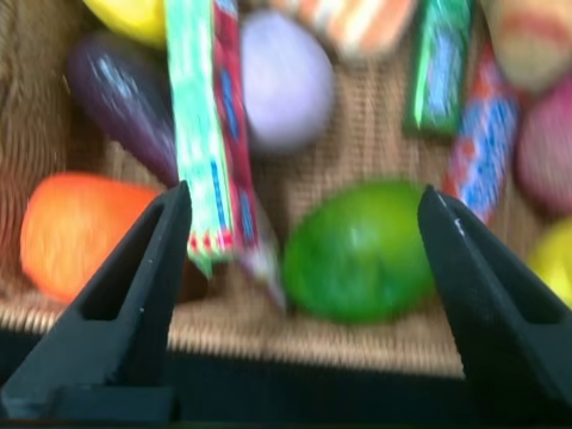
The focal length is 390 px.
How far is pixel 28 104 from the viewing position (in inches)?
7.02

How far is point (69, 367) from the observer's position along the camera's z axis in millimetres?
64

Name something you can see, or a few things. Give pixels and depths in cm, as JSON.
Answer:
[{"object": "candy stick", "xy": [204, 131], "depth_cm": 16.1}, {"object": "green fruit", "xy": [360, 249], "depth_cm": 16.7}]

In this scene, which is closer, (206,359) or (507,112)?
(507,112)

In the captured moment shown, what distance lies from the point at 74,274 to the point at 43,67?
0.349 feet

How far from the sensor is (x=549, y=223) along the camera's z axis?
230 mm

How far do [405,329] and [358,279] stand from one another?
3.6 cm

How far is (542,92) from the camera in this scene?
0.637 ft

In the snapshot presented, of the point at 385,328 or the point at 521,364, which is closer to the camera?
the point at 521,364

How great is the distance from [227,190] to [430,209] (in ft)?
0.261

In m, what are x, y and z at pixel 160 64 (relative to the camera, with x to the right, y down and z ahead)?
(-0.064, -0.076, 0.196)

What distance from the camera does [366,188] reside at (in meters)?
0.181

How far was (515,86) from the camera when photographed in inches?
7.75

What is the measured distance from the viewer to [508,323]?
0.265 ft

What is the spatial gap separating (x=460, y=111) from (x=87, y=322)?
20.9cm

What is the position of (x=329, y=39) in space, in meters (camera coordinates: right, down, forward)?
(0.023, -0.093, 0.207)

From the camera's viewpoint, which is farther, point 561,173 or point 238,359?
point 238,359

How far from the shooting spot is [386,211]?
17.1 cm
